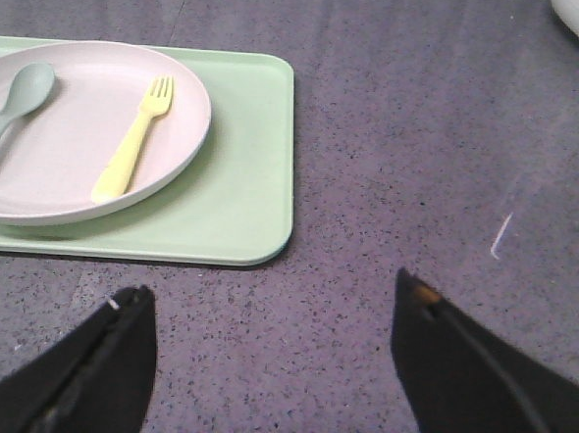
To move the plate at (x=52, y=154) away from the middle of the image, do I slide it left or right?
Answer: left
Is the yellow fork at (x=113, y=182) closest to the left or right edge of the photo?
Answer: left
If someone accidentally deleted half the image and the yellow fork at (x=113, y=182) survived, which half went, right or left?
Answer: right
Turn this picture through a half turn: is the pale grey-green spoon at (x=32, y=84) then on the left or right of it?
Answer: right
